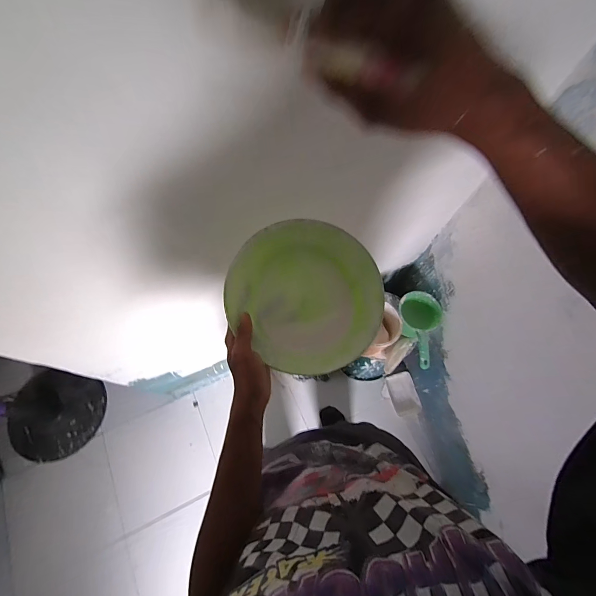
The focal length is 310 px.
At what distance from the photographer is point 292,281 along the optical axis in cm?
45.4

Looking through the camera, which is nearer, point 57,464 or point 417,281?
point 417,281

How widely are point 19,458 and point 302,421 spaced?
1.181 metres

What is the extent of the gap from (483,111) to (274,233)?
0.959ft

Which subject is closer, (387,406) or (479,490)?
(479,490)

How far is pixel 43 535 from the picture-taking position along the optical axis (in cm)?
123.8

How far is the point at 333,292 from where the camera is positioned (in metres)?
0.454

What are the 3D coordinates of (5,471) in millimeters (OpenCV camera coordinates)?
(-1195, 708, 1258)

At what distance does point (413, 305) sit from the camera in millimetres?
1113

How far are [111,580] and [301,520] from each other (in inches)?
57.97

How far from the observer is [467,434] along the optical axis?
105.6cm

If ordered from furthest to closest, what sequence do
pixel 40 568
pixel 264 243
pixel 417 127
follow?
1. pixel 40 568
2. pixel 264 243
3. pixel 417 127

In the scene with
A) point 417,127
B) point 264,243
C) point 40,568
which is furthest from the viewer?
point 40,568

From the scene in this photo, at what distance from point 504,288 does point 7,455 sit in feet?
6.259

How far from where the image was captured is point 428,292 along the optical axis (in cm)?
110.0

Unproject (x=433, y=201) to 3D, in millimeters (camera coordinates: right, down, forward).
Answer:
(402, -286, 913)

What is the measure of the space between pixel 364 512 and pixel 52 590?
1645 millimetres

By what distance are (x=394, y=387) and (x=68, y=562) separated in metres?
1.512

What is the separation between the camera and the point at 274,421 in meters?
1.379

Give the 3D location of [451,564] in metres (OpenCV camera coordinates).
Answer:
(0.104, 0.181, 0.209)

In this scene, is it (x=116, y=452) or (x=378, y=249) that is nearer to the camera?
(x=378, y=249)

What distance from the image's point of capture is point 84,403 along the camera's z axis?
1.366 m

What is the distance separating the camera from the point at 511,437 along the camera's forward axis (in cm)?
89.1
